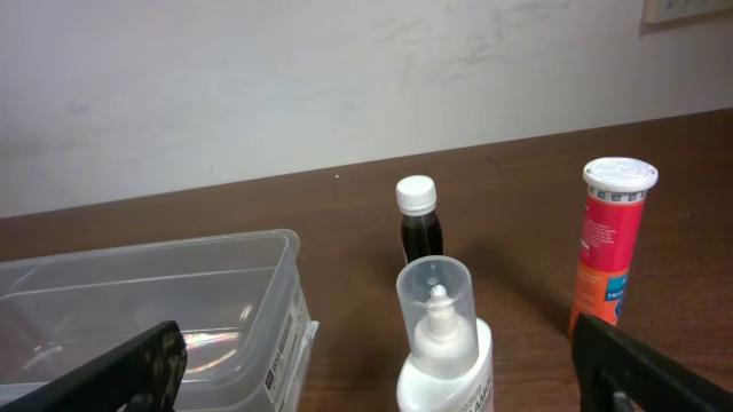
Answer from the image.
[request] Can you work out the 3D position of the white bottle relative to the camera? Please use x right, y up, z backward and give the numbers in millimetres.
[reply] 37, -77, -163
